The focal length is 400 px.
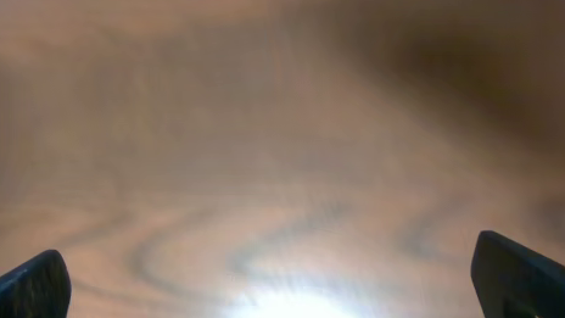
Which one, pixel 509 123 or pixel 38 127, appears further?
pixel 38 127

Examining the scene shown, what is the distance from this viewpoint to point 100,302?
0.366m

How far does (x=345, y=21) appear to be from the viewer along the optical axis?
350 millimetres

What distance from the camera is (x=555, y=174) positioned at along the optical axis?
11.88 inches

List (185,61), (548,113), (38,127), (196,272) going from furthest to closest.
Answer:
(38,127), (185,61), (196,272), (548,113)

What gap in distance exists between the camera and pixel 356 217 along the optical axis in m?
0.328

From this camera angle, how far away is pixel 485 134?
315mm

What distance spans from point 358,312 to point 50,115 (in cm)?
35.9

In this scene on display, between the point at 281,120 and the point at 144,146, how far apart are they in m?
0.138

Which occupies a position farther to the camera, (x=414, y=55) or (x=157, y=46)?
(x=157, y=46)

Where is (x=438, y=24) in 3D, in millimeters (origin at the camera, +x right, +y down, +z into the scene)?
(131, -113, 333)

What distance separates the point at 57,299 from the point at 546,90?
346mm

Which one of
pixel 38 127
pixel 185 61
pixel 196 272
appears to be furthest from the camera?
pixel 38 127

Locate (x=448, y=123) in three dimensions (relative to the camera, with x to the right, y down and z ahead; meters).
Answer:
(0.132, -0.029, 0.322)

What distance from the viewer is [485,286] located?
3.71 inches

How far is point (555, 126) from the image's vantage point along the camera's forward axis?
306mm

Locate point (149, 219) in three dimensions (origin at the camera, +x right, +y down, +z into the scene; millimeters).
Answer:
(-125, 57, 366)

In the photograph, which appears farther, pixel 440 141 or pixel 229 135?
pixel 229 135

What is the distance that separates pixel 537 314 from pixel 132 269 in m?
0.349

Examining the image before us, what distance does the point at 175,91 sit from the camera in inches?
14.83

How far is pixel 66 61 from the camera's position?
410 millimetres

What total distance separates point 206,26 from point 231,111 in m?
0.093

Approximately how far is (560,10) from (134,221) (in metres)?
0.403
